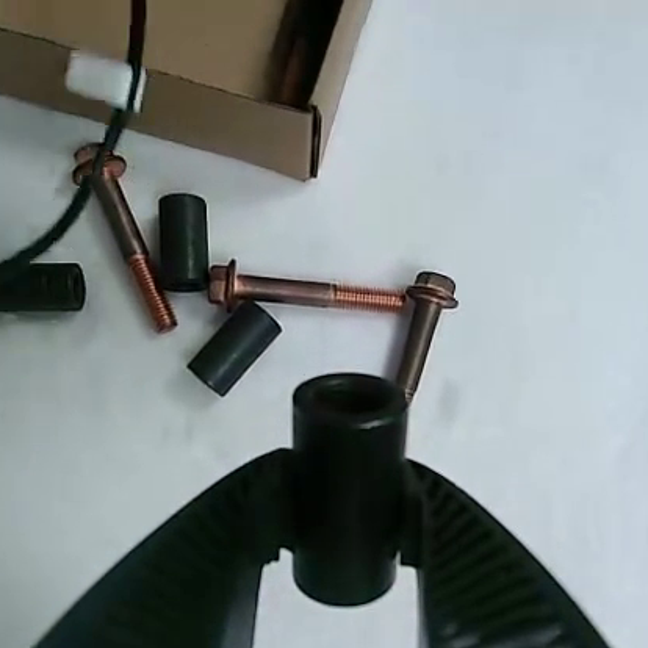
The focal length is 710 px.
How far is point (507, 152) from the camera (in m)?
0.282
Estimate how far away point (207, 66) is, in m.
0.279
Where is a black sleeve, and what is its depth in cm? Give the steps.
Location: (348, 478)
Edge pixels: (348, 606), (352, 373)
Apparent size = sqrt((352 - 348)**2 + (606 - 373)**2) = 233 px
Actual size ~ 4.2 cm
Distance from the camera = focal length * actual size / apparent size = 710 * 4.2 / 233 = 12.8 cm
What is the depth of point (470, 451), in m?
0.263
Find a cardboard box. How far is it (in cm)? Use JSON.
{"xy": [152, 83], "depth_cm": 23.6}
